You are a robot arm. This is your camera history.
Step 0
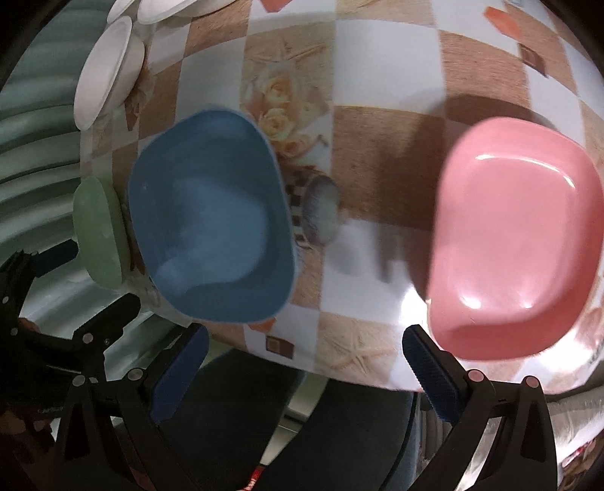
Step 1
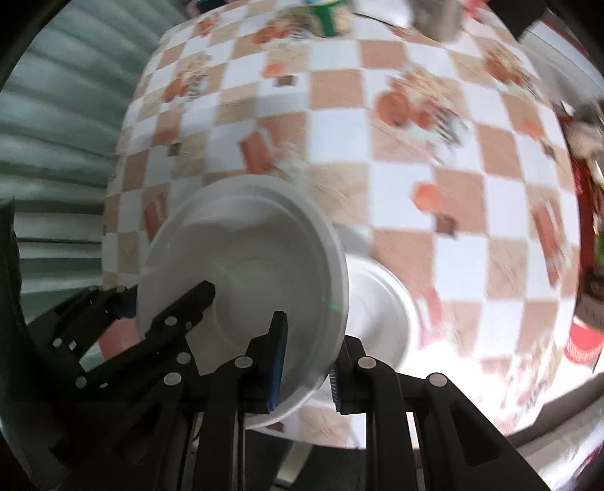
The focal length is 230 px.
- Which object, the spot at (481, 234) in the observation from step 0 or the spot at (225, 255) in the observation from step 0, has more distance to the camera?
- The spot at (225, 255) in the observation from step 0
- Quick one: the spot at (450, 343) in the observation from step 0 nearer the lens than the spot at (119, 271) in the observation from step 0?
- Yep
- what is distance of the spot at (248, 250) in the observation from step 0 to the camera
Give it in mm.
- 193 millimeters
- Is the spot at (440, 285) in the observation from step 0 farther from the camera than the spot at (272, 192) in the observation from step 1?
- Yep
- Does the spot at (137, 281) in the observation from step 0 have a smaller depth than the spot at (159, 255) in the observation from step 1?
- Nope
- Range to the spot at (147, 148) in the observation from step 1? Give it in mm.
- 257 millimeters
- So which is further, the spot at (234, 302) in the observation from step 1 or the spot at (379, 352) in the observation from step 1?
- The spot at (379, 352) in the observation from step 1
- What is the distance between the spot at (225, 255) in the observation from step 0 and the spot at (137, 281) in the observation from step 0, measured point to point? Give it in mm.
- 198 millimeters
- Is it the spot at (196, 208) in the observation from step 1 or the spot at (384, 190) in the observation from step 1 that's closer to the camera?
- The spot at (196, 208) in the observation from step 1
